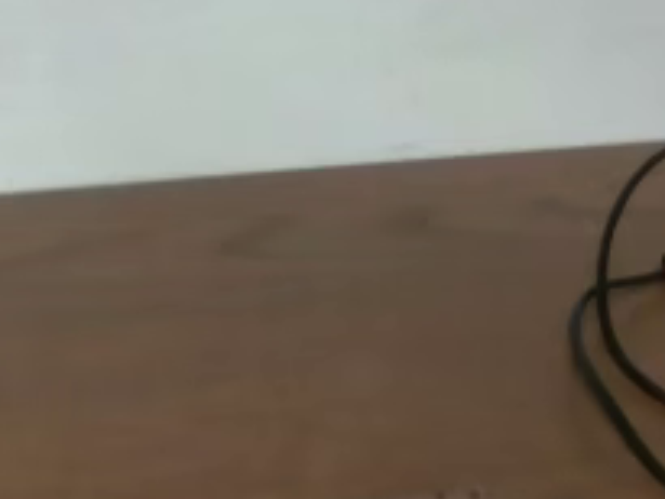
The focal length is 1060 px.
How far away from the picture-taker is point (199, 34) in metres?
0.571

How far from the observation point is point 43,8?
558 millimetres

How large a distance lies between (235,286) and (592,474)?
200mm

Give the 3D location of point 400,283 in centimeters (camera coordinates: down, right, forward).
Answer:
(1.7, 3.2, 49.5)

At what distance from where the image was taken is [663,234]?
527 mm

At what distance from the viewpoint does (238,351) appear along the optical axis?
0.450 meters

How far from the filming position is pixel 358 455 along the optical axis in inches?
15.14

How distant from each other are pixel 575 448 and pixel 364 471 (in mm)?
78

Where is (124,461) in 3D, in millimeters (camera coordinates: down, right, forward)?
(79, -77, 386)

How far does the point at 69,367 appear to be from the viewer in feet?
1.459

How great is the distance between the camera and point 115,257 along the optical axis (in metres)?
0.531

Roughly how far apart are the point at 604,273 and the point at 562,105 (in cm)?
14.5

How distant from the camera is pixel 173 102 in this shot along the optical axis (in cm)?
58.7

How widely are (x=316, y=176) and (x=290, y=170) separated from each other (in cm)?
1.6

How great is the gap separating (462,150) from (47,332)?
0.266 meters

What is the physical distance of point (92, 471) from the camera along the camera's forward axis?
38.1 cm

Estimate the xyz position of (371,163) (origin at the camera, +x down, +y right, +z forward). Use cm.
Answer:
(-4.8, 2.2, 61.5)

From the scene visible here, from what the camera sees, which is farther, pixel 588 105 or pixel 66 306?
pixel 588 105

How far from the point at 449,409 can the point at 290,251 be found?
153 mm
